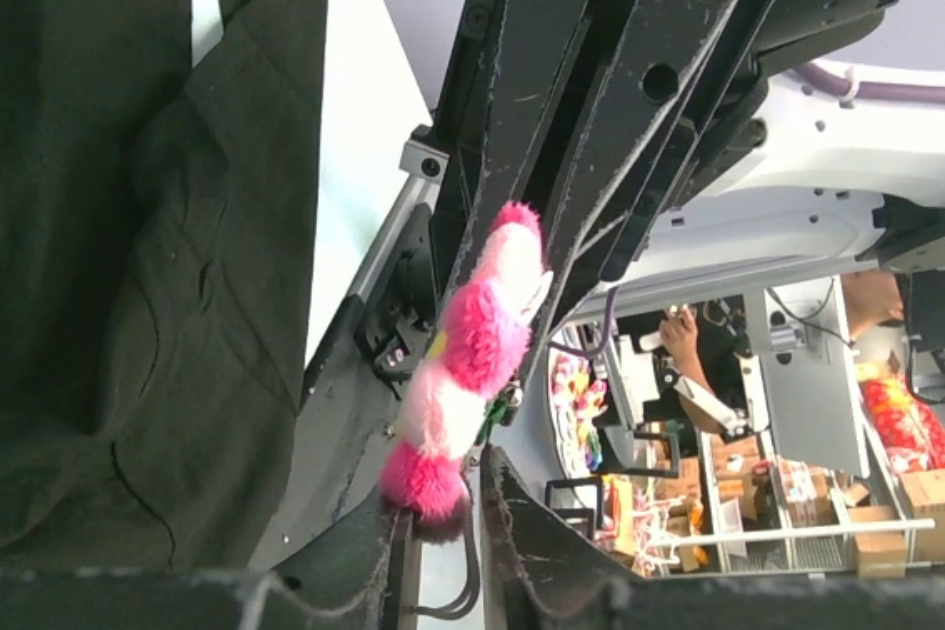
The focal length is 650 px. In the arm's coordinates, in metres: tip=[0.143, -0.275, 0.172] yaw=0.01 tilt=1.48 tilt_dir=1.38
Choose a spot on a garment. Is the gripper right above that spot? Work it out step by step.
Garment: at (120, 199)
Where the gripper would land: (40, 522)
Gap right in the image ~ 0.003 m
Gap up in the image ~ 0.141 m
Image right, in the arm's axes = (cos(yaw), sin(yaw)) = (cos(0.01), sin(0.01)) = (1.000, 0.010)
Image up, in the arm's axes = (-sin(yaw), cos(yaw)) = (-0.010, 1.000)
Move = gap right * image right + gap up * image up = 0.003 * (1.000, 0.010) + 0.141 * (-0.010, 1.000) = (0.002, 0.141) m
Goal = tip + move = (0.143, -0.275) + (0.002, 0.141) = (0.145, -0.134) m
Length of the move = sqrt(0.002**2 + 0.141**2) = 0.141 m
Lined up (within 0.02 m)? 0.141 >= 0.02, so no
